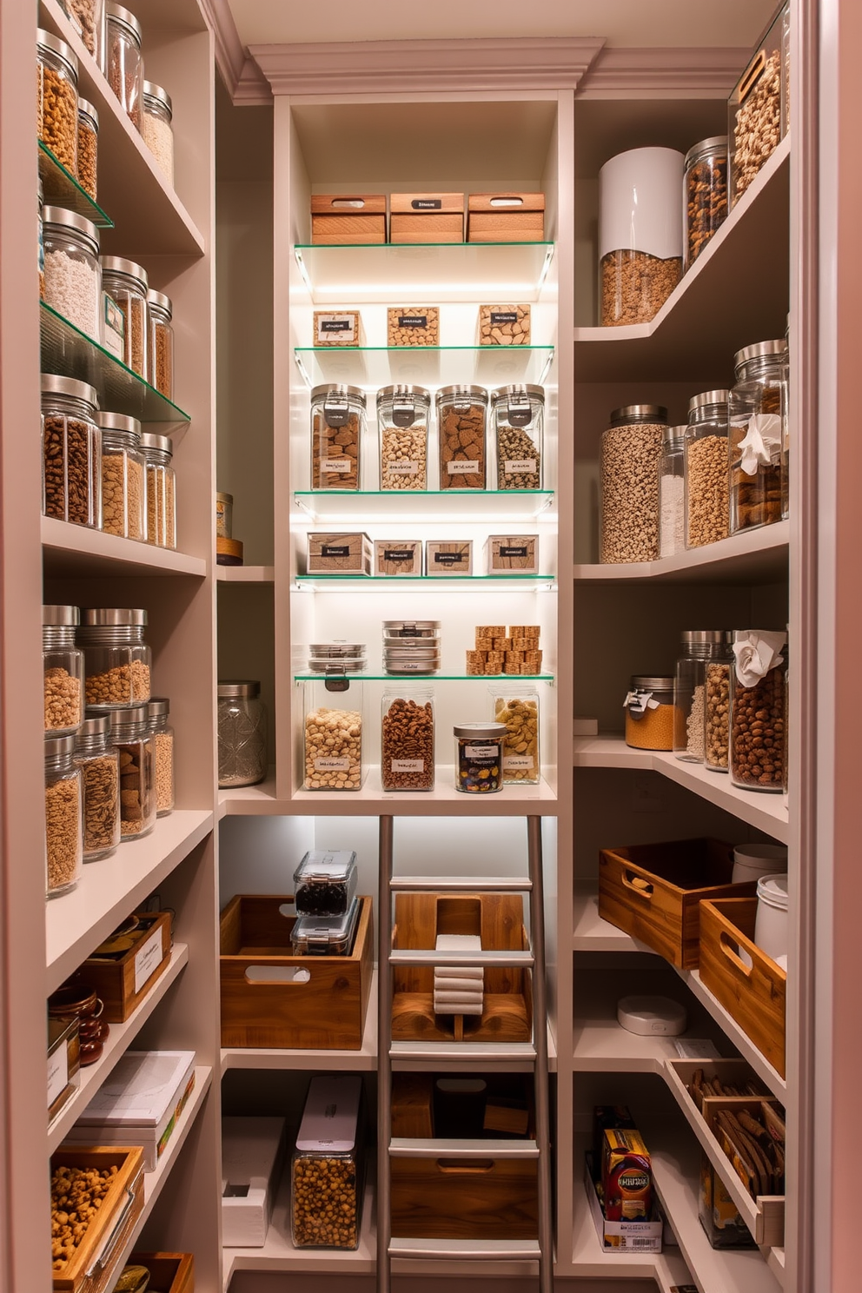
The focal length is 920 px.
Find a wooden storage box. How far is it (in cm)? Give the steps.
Pixel: (740, 978)
Endpoints: (715, 898), (784, 1076)
Span in pixels = √((784 - 715)² + (1076 - 898)²) = 191 px
Physical span ≈ 27.4 cm
Distance from the camera = focal length · physical span / span in pixels = 920 · 27.4 / 191 = 132.0 cm
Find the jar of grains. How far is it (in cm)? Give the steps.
Pixel: (756, 436)
Endpoints: (748, 529), (761, 343)
Span in pixels = √((761 - 748)² + (529 - 343)²) = 186 px
Physical span ≈ 26.0 cm
Distance from the camera = focal length · physical span / span in pixels = 920 · 26.0 / 186 = 128.6 cm
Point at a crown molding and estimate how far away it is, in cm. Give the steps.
Pixel: (427, 66)
Endpoints: (260, 66), (593, 58)
Span in pixels = √((593 - 260)² + (66 - 58)²) = 333 px
Physical span ≈ 61.6 cm
Distance from the camera = focal length · physical span / span in pixels = 920 · 61.6 / 333 = 170.2 cm
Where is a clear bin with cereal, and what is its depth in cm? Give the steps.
Pixel: (706, 469)
Endpoints: (703, 546), (708, 391)
Span in pixels = √((708 - 703)² + (546 - 391)²) = 155 px
Physical span ≈ 25.0 cm
Distance from the camera = focal length · physical span / span in pixels = 920 · 25.0 / 155 = 148.4 cm
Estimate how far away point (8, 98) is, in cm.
88.8
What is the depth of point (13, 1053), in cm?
88.6
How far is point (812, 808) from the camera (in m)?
1.042
